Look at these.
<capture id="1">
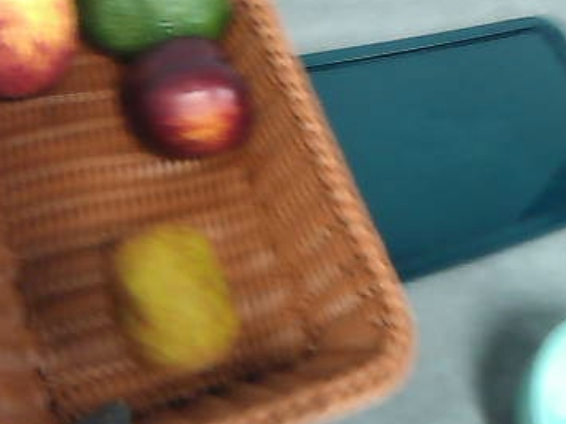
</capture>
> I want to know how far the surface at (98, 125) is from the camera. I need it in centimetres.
Approx. 41.1cm
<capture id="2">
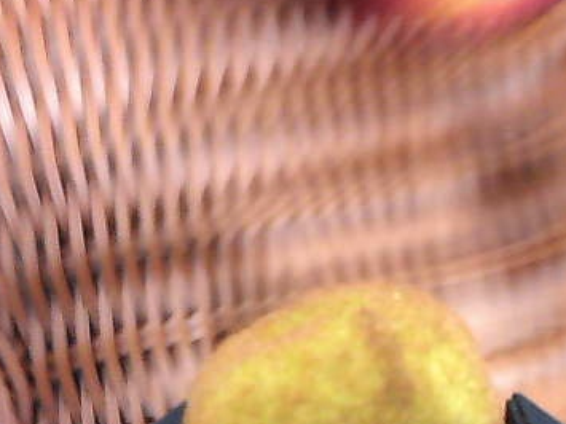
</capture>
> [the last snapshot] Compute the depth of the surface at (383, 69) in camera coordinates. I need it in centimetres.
Approx. 16.7cm
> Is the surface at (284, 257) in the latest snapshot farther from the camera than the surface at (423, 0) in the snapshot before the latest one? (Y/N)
N
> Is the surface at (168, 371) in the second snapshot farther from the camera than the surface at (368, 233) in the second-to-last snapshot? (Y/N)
N
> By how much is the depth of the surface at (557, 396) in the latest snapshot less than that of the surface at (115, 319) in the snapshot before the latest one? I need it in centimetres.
18.8cm
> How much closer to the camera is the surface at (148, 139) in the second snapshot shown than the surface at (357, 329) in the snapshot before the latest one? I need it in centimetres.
18.2cm
